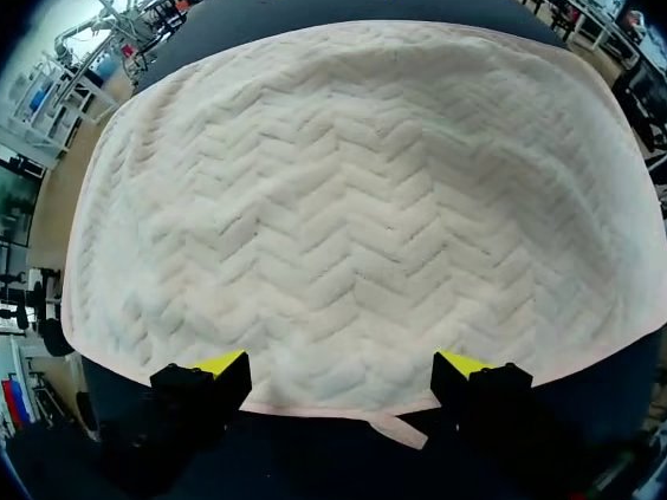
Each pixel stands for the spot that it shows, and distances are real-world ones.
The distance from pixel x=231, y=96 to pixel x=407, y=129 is 6 inches.
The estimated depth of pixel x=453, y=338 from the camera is 4 inches.
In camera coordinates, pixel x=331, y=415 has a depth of 4 inches.
